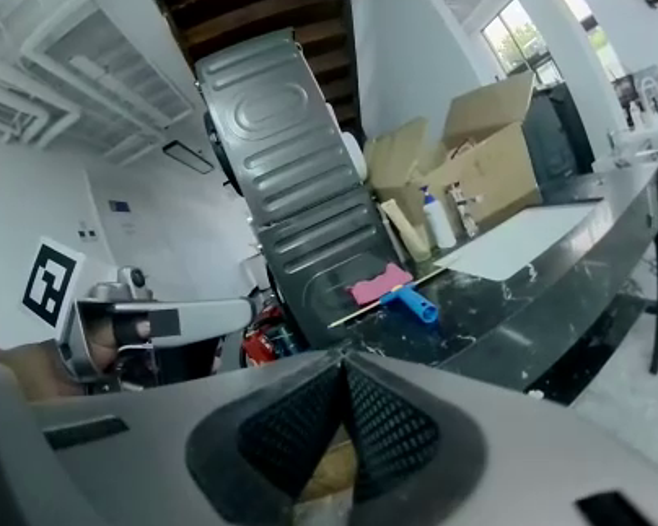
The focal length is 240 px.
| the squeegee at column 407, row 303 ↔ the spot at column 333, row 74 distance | 2.11 m |
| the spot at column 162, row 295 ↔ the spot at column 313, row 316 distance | 2.00 m |
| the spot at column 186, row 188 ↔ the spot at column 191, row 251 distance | 1.24 m |
